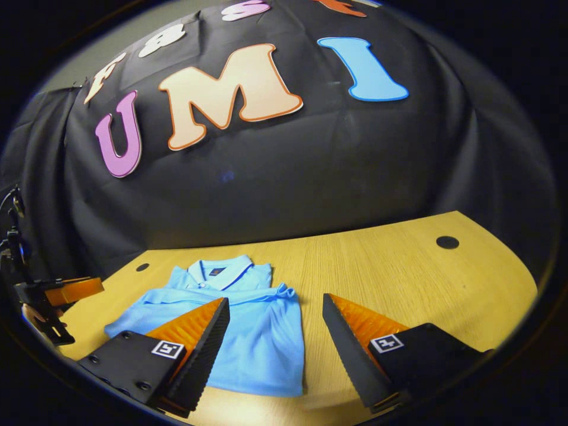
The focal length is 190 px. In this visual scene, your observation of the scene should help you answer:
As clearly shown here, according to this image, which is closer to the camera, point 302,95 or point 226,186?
point 302,95

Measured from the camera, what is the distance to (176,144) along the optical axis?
422 millimetres

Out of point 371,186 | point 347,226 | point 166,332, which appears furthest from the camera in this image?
point 347,226

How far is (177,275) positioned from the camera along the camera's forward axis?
39.6 centimetres

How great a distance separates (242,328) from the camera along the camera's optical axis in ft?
0.717

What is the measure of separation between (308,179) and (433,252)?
0.341 m

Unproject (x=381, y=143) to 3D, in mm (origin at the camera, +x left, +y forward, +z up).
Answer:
(-238, 388, 193)

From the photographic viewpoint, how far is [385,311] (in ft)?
0.665

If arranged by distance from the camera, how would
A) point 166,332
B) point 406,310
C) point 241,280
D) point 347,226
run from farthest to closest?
1. point 347,226
2. point 241,280
3. point 406,310
4. point 166,332

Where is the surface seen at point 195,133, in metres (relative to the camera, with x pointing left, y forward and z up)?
(0.226, 0.413, 0.237)

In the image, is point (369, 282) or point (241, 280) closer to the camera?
point (369, 282)

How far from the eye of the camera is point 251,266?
0.406 m

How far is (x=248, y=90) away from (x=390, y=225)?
1.751 feet

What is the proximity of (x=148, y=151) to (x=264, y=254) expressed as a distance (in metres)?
0.482

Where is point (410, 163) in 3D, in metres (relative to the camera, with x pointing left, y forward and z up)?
(-0.330, 0.398, 0.148)

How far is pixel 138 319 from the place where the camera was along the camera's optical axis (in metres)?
0.234

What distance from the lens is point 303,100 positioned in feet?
1.226

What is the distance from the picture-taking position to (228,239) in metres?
0.539

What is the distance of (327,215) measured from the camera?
478 mm

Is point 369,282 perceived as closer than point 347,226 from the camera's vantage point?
Yes

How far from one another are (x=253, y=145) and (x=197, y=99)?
0.226 m

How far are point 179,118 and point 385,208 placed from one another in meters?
0.621

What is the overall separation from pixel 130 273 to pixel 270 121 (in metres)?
0.668
